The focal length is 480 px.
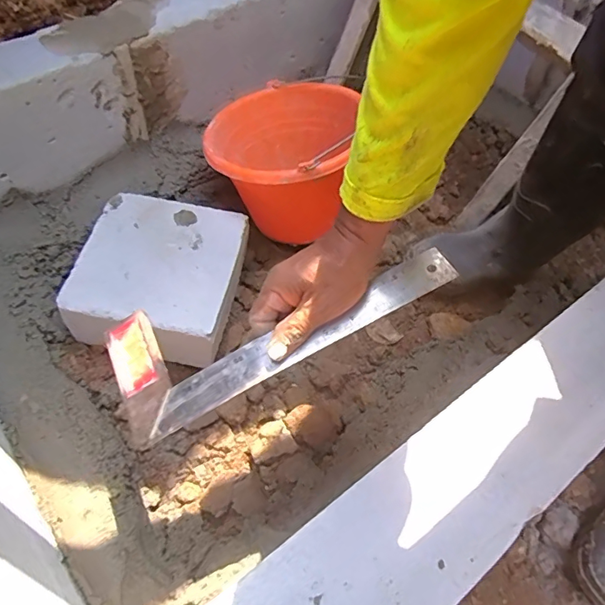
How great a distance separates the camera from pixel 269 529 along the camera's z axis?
53.5 cm

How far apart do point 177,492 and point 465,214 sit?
61.1 cm

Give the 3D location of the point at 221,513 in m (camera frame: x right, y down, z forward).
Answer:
(-0.094, 0.245, 0.561)

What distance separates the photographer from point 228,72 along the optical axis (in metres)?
0.800

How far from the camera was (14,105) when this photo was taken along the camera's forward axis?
23.84 inches

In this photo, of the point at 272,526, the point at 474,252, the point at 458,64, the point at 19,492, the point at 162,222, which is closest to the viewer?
the point at 458,64

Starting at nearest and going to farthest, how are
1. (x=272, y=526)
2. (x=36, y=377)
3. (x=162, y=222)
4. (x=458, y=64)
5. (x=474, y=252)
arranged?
1. (x=458, y=64)
2. (x=272, y=526)
3. (x=36, y=377)
4. (x=162, y=222)
5. (x=474, y=252)

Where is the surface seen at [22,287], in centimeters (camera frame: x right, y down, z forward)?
(-38.3, -2.0, 66.2)

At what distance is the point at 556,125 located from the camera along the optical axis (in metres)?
0.538

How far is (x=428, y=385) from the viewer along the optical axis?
2.111 feet

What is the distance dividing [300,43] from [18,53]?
17.65 inches

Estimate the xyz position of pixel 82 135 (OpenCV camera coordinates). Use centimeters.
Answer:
(-31.7, -24.0, 69.6)

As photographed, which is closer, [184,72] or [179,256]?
[179,256]

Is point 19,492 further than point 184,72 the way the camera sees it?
No

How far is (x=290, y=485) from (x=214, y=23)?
0.659 m

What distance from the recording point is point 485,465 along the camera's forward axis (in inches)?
14.73

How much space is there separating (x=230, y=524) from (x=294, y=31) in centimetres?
76.9

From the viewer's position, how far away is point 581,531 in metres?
0.556

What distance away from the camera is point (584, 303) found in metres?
0.478

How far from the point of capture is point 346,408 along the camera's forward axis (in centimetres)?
64.2

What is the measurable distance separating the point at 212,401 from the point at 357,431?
0.271 meters

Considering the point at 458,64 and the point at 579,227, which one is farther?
the point at 579,227

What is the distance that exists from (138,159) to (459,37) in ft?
1.978
